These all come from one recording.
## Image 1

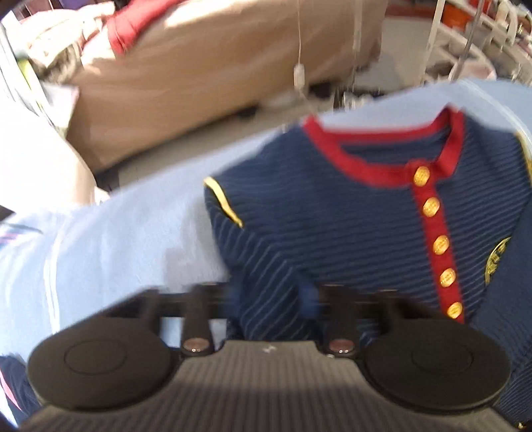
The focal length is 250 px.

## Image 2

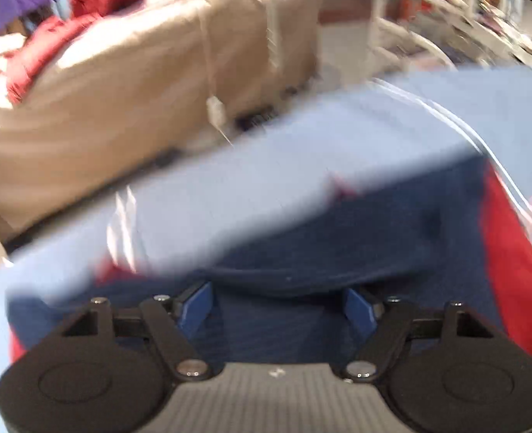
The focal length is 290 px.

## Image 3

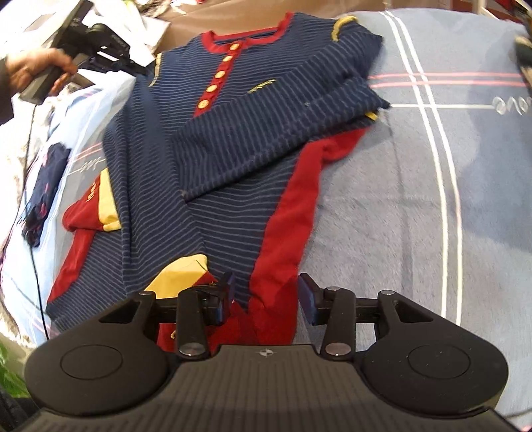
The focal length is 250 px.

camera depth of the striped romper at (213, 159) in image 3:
0.22 meters
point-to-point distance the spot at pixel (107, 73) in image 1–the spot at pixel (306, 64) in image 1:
0.68 meters
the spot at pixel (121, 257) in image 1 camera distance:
0.19 meters
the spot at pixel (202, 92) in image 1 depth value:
0.74 meters
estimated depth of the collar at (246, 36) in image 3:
0.29 meters
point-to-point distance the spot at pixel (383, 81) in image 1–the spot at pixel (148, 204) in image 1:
1.32 meters
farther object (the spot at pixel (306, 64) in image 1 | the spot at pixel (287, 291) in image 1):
the spot at pixel (306, 64) in image 1
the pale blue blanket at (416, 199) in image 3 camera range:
0.15 meters
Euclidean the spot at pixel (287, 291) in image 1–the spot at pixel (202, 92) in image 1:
0.79 meters
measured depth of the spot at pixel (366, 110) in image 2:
0.26 meters
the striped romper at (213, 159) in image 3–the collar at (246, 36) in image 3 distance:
0.22 meters
